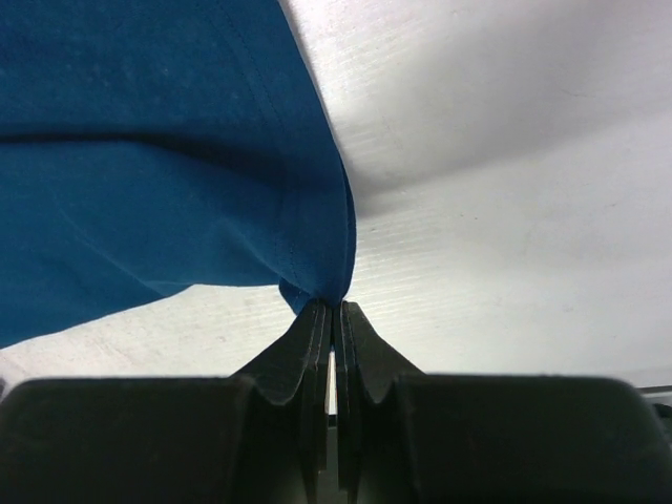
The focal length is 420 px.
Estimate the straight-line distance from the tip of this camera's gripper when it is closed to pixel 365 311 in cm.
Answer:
8.4

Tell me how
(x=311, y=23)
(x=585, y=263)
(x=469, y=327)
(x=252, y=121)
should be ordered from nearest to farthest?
(x=311, y=23) → (x=252, y=121) → (x=585, y=263) → (x=469, y=327)

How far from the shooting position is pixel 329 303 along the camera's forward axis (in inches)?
5.66

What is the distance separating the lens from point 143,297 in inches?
9.65

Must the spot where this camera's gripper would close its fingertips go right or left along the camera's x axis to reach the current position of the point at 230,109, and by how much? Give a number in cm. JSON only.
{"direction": "left", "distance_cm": 3.9}

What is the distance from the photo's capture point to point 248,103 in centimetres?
16.5

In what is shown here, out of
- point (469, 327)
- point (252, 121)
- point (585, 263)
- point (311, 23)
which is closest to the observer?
point (311, 23)

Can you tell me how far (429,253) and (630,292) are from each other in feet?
0.324

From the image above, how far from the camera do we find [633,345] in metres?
0.219

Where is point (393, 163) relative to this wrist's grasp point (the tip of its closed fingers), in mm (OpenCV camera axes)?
(28, -55, 25)

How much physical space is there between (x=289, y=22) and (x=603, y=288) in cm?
18.5

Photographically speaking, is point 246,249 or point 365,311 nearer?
point 246,249

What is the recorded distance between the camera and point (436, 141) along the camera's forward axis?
6.52 inches

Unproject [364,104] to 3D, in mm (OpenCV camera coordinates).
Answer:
(12, -57, 161)

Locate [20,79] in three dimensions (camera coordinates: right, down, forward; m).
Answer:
(-0.128, -0.070, 0.167)

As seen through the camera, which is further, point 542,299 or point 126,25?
point 542,299

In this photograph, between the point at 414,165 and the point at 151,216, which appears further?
the point at 151,216

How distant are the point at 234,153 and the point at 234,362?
15.4 cm

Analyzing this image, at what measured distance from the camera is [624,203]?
17.0 centimetres

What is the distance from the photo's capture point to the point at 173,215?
196 mm

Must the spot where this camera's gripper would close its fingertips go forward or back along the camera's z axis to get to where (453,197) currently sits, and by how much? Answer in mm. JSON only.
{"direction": "forward", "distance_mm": 31}

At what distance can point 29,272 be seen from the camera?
23.9 cm

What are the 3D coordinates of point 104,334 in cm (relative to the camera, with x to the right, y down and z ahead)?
(-15.6, 5.7, 27.8)

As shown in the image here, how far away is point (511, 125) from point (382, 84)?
2.05 inches

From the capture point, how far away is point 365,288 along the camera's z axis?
21.9 centimetres

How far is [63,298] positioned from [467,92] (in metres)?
0.252

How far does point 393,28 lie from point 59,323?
0.269 metres
